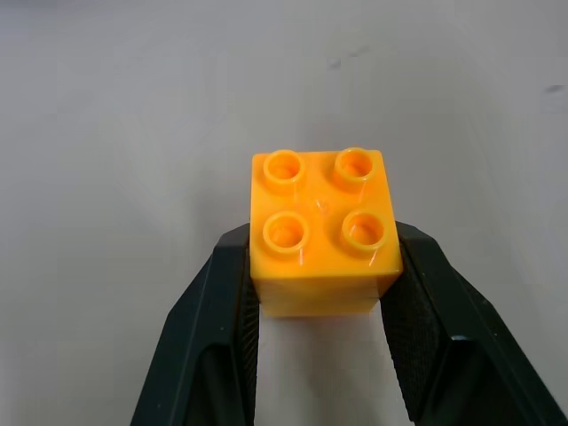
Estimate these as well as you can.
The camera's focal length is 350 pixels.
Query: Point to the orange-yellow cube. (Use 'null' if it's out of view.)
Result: <321, 229>
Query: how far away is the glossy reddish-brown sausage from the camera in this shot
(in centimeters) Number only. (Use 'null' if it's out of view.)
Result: null
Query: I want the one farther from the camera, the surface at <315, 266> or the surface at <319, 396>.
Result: surface at <319, 396>
